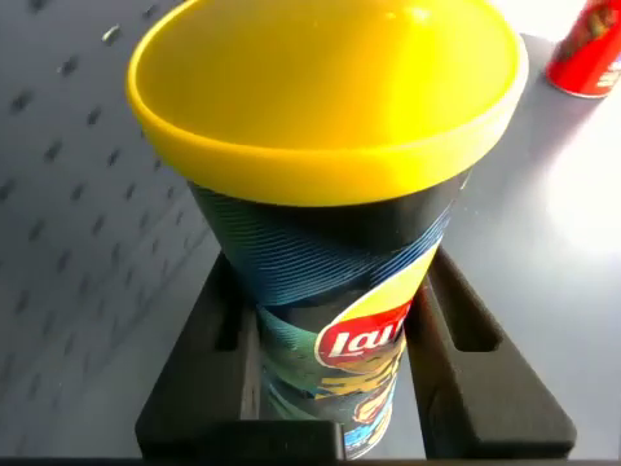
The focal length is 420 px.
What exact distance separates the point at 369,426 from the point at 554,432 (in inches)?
2.87

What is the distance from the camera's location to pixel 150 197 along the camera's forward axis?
241 mm

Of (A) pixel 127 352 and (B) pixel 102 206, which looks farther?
(A) pixel 127 352

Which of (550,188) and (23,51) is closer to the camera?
(23,51)

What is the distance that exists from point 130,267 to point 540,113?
0.372 metres

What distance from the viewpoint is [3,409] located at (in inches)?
7.72

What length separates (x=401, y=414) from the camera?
22.9 centimetres

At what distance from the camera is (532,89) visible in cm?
41.7

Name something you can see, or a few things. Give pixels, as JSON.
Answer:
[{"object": "yellow lid", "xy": [324, 89]}]

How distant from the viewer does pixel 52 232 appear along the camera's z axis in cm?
19.1

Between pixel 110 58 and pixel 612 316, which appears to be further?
pixel 612 316

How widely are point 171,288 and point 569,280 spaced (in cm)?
26.3

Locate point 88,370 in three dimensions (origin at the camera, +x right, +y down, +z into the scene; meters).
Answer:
(-0.129, 0.080, 0.238)

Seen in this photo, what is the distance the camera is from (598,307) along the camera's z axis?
0.267m

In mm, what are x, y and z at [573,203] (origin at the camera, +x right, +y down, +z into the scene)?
(198, -22, 323)

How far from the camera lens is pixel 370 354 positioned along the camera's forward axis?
0.308 feet

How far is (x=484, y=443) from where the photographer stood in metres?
0.064

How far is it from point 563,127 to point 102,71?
0.369 metres
